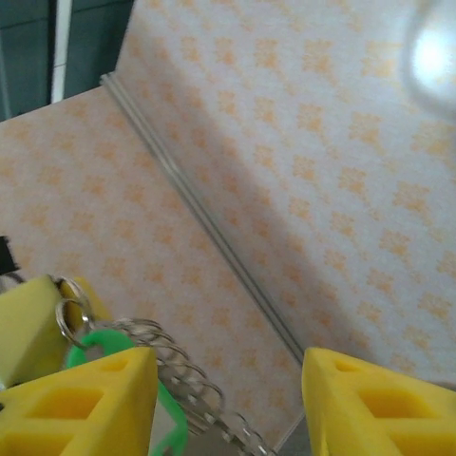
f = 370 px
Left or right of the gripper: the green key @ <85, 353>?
left
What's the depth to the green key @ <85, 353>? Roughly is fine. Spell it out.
five inches
